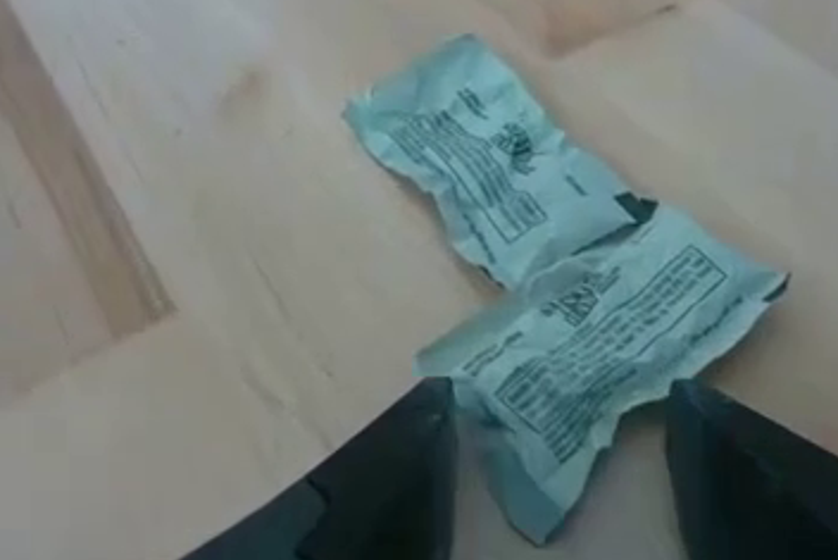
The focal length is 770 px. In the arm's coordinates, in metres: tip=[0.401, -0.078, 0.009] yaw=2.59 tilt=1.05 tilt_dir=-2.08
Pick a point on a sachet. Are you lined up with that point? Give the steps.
Sachet: at (598, 349)
Spot straight below the gripper: (566, 414)
Error right in the image: about 0.006 m
Error up in the image: about 0.008 m
Image right, in the arm's axes = (cos(yaw), sin(yaw)) = (cos(2.59), sin(2.59)) = (-0.852, 0.524)
Image up, in the arm's axes = (-sin(yaw), cos(yaw)) = (-0.524, -0.852)
Move = error right * image right + error up * image up = 0.006 * (-0.852, 0.524) + 0.008 * (-0.524, -0.852) = (-0.009, -0.004) m
Target = tip + move = (0.401, -0.078) + (-0.009, -0.004) = (0.392, -0.082) m
Length of the move = sqrt((-0.009)^2 + (-0.004)^2) = 0.010 m
Lined up (within 0.02 m)? 0.010 < 0.02, so yes
